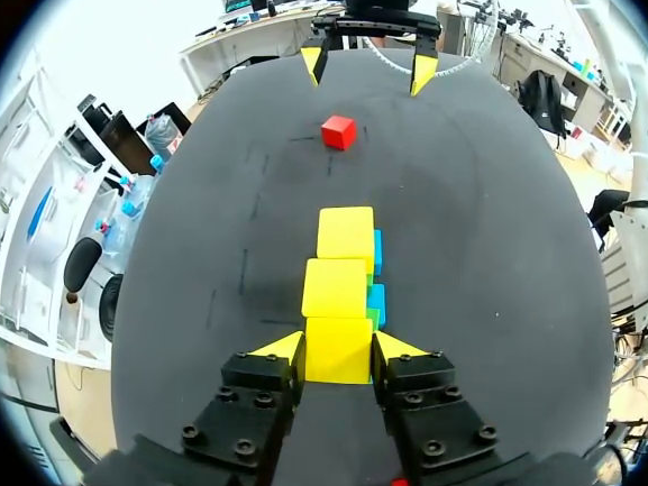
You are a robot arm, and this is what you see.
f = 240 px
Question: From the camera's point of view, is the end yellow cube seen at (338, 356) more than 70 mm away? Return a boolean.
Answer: True

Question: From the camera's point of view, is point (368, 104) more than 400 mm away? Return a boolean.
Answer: False

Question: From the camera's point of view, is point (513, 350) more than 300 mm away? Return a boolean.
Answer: False

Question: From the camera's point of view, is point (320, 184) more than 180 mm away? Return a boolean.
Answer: True

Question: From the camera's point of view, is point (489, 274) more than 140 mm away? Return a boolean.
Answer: True

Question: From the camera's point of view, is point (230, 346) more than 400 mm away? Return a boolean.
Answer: False

